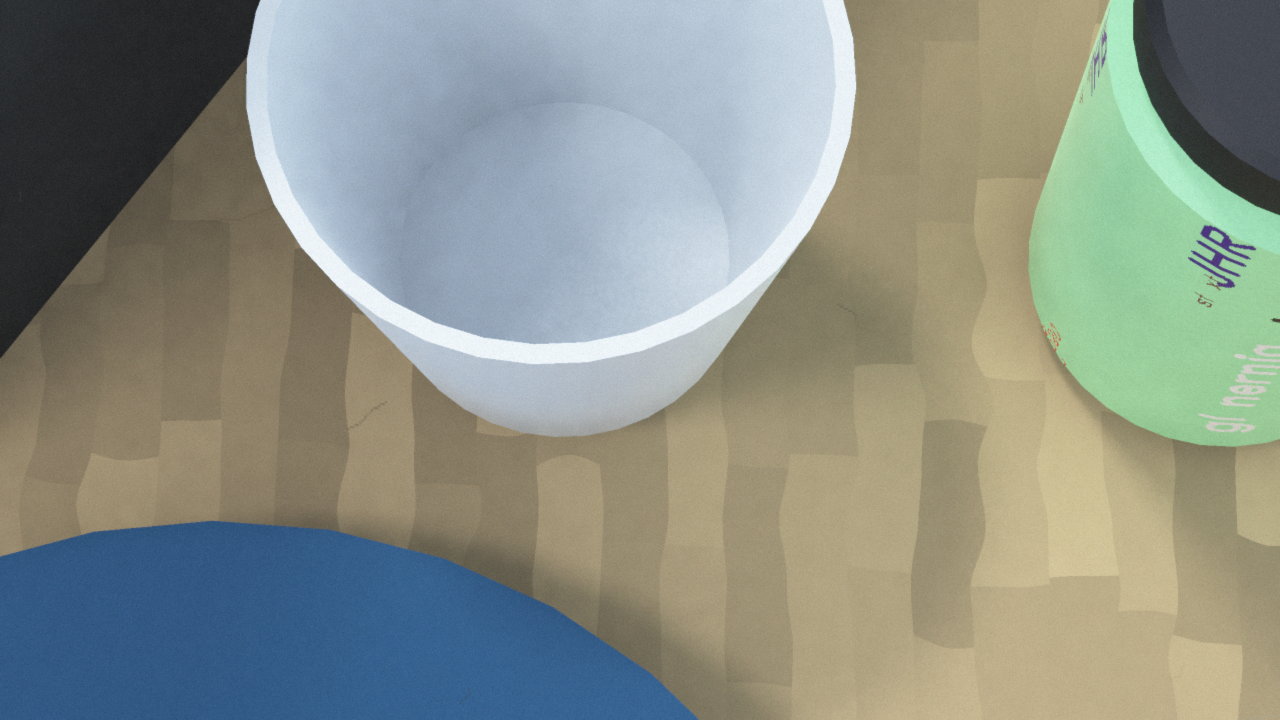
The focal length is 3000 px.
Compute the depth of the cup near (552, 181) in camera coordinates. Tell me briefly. About 52.8 cm.
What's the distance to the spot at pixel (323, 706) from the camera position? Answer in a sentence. It's 49.1 cm away.
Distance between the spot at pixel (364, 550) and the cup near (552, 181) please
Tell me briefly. Roughly 8.0 cm in a straight line.
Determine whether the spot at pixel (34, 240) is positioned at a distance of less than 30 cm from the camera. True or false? False
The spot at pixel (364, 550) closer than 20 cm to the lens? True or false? False
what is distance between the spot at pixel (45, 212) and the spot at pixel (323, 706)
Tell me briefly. approx 9.5 cm
